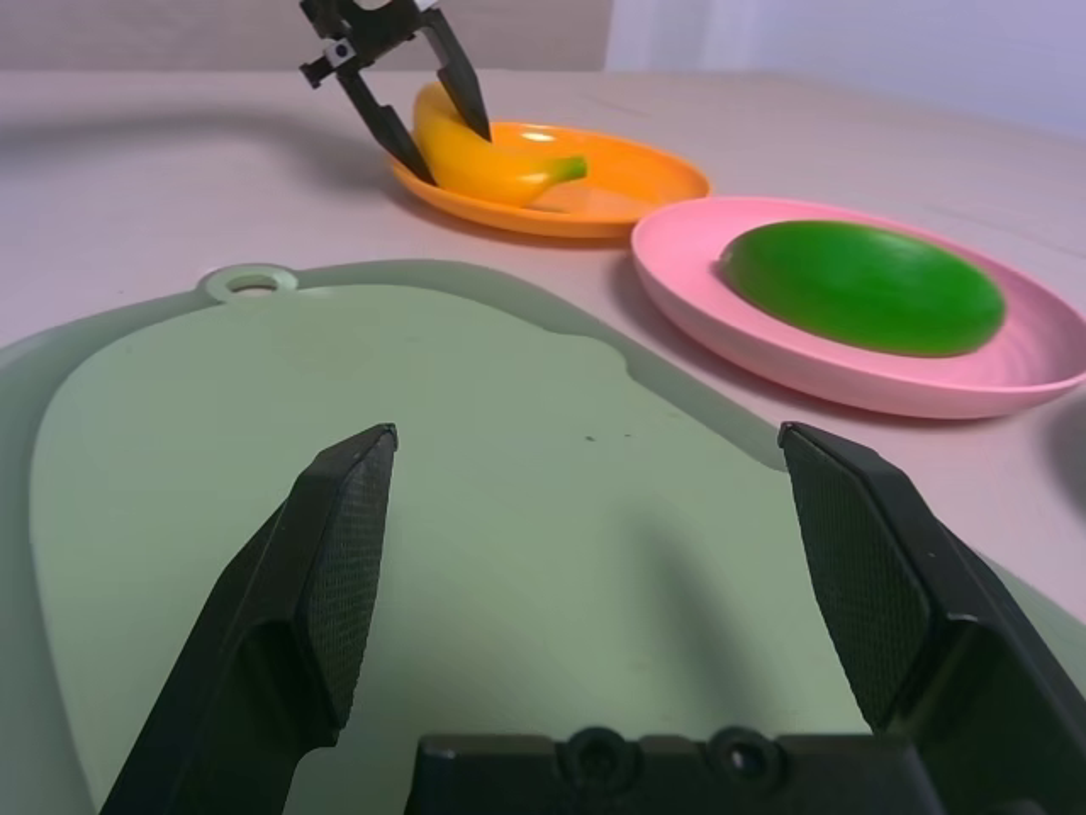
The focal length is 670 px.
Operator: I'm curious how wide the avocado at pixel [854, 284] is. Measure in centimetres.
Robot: 5.0
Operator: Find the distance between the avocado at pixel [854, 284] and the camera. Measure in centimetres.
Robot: 27.8
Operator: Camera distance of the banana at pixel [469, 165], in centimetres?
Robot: 36.6
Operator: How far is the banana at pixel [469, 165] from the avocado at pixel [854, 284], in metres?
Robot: 0.208
